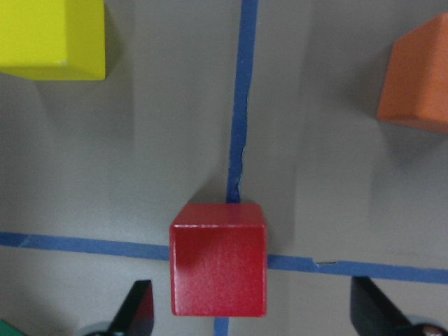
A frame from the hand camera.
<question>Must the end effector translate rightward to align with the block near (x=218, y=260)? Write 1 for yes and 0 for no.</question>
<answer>0</answer>
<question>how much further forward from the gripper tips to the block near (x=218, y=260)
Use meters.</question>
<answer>0.007 meters</answer>
